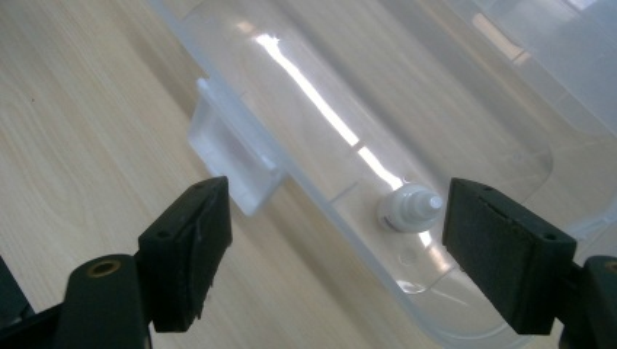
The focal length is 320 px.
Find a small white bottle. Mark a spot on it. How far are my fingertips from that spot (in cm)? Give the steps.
Where the fingertips would meet: at (332, 192), depth ≈ 11.2 cm
Small white bottle: at (412, 205), depth ≈ 17.9 cm
Ahead = object depth − fingertip depth = 17.9 − 11.2 = 6.7 cm
Right of the fingertips ≈ 5.0 cm
Down from the fingertips ≈ 1.1 cm
Distance = √(ahead² + right² + down²) = √(6.7² + 5.0² + 1.1²) = 8.4 cm
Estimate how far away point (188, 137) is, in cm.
20.2
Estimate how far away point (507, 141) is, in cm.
25.6
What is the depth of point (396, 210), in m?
0.191
